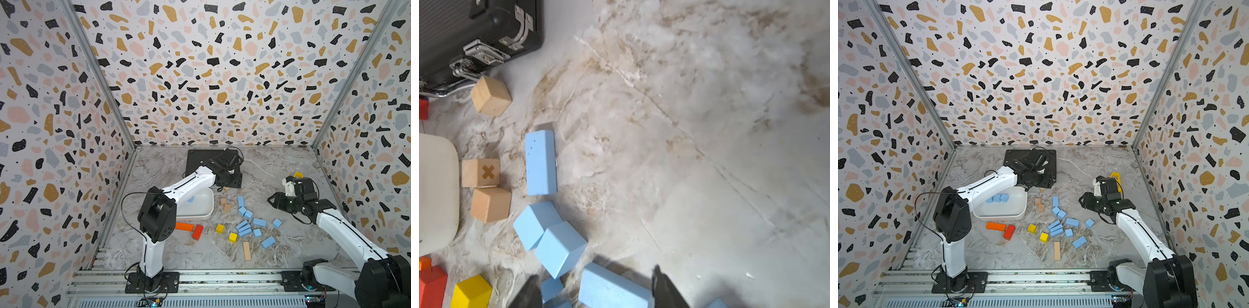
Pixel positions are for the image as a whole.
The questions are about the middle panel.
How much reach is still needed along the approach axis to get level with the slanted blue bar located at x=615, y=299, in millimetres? 61 mm
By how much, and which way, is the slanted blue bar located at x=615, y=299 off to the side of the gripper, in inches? 0.5 in right
